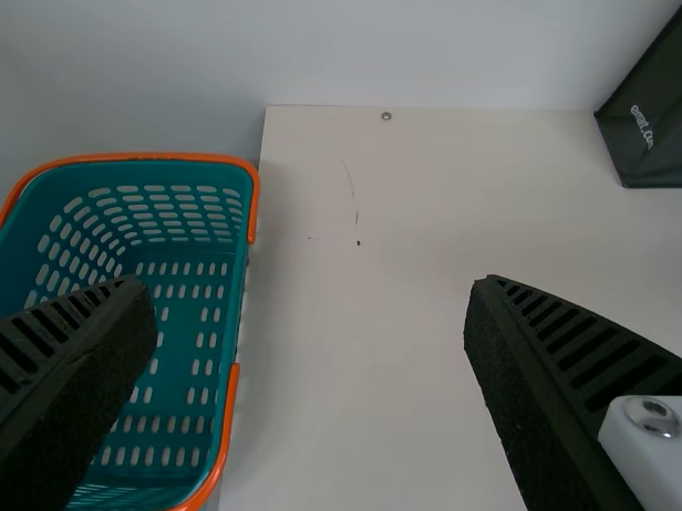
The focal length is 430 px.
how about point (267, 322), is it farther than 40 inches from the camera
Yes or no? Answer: no
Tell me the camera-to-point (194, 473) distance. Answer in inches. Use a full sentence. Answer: Looking through the camera, point (194, 473) is about 20.3 inches away.
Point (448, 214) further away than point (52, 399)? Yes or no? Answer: yes
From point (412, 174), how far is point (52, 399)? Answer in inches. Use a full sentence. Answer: Measured in 3D, the distance from point (412, 174) to point (52, 399) is 20.4 inches.
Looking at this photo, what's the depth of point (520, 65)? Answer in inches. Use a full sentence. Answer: Seen from the camera, point (520, 65) lies at a depth of 21.7 inches.
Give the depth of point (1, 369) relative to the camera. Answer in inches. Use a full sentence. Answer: Point (1, 369) appears at a camera distance of 3.0 inches.
